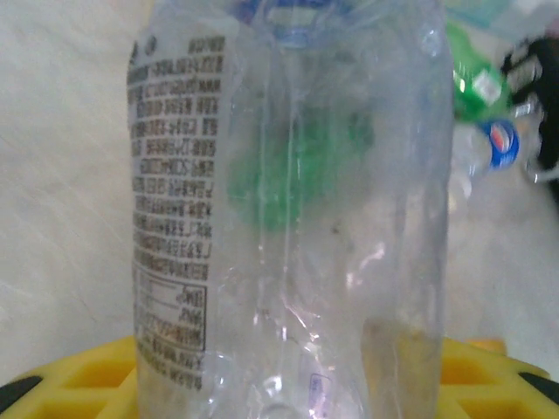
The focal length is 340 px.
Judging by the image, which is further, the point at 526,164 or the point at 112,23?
the point at 526,164

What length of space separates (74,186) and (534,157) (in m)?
0.53

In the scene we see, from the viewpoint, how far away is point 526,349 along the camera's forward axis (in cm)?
32.8

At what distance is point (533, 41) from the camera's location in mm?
449

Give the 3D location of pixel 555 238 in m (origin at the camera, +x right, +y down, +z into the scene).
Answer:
(0.335, 0.033, 0.404)

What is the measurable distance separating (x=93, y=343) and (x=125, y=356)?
17.9cm

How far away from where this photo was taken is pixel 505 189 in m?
0.41

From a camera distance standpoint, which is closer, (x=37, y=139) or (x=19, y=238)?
(x=19, y=238)

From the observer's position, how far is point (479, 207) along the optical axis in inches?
15.01

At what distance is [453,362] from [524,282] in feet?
1.23

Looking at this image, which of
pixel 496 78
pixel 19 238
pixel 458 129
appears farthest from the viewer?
pixel 496 78

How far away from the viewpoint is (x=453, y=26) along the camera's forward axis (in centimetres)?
39.2

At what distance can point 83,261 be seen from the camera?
0.769 ft

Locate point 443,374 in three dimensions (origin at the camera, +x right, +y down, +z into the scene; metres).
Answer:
(0.035, 0.034, 0.071)

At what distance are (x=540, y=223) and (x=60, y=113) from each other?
1.680ft

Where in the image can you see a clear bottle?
[297,218]

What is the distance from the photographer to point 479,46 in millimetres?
521

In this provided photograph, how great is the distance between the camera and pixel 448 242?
0.35 m
